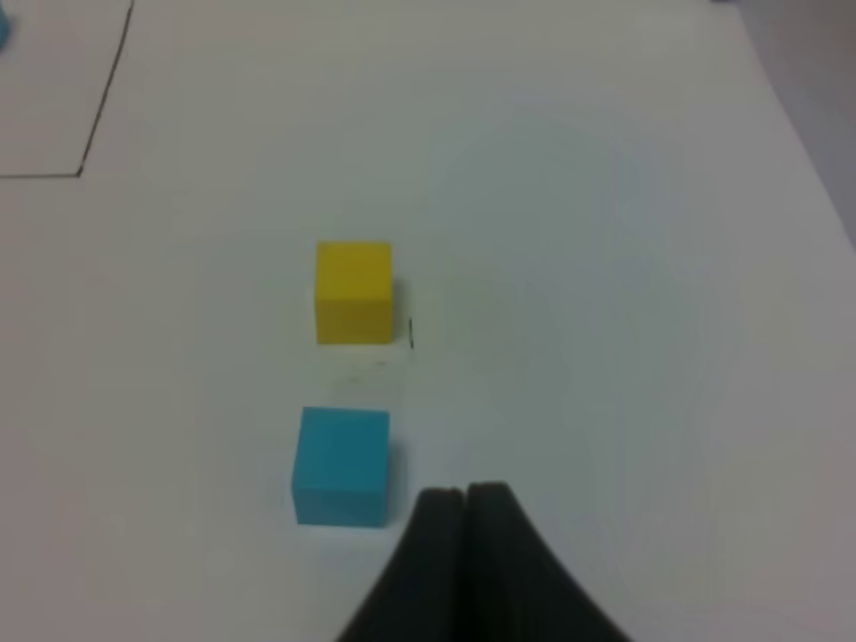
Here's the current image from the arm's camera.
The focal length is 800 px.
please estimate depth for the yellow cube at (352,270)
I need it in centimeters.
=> Approximately 41.8cm.
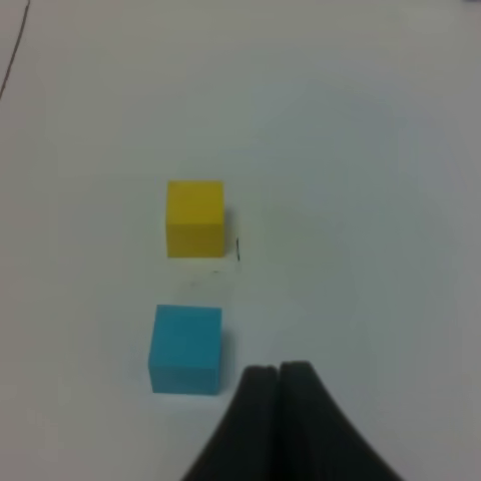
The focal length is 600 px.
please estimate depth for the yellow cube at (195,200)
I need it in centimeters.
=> Approximately 41.9cm.
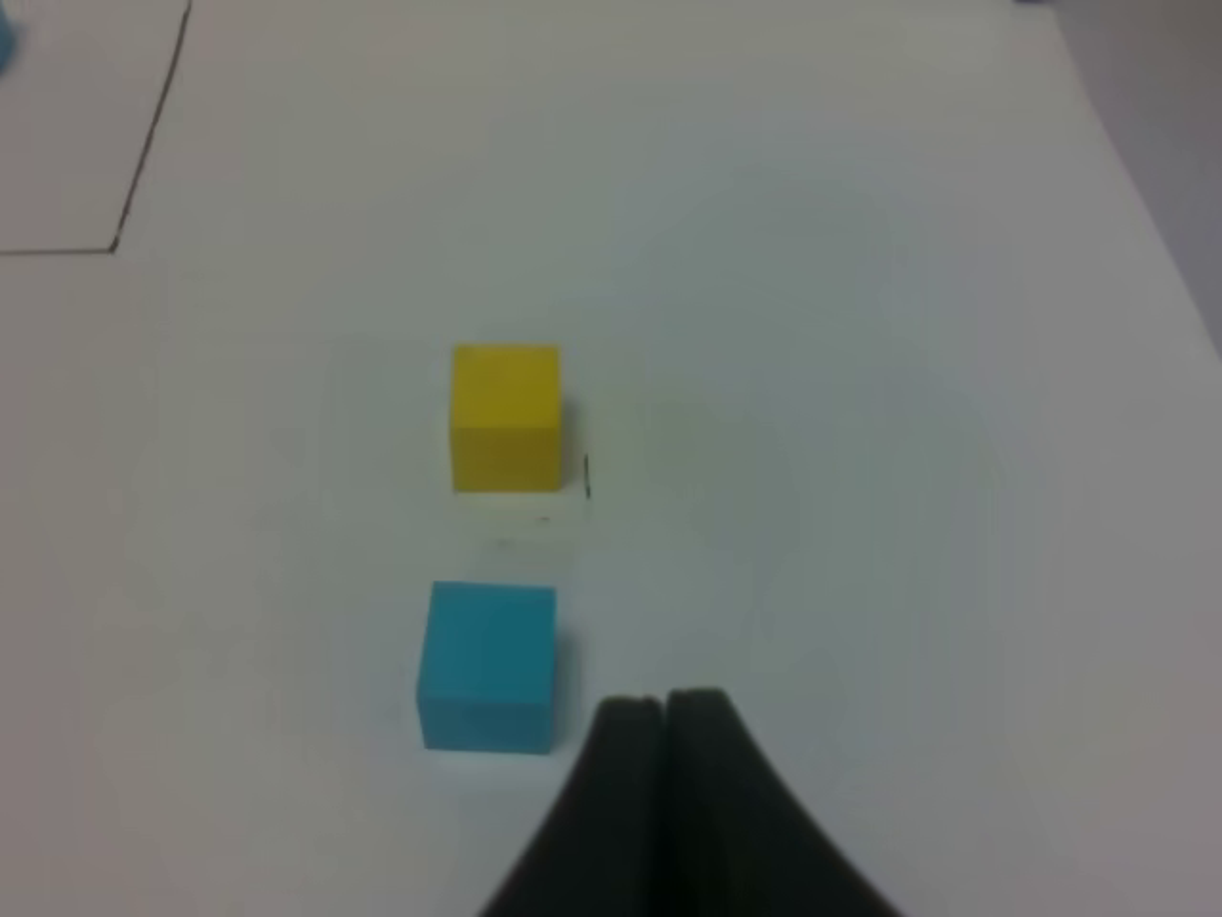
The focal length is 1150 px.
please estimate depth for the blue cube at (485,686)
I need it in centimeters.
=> Approximately 34.7cm.
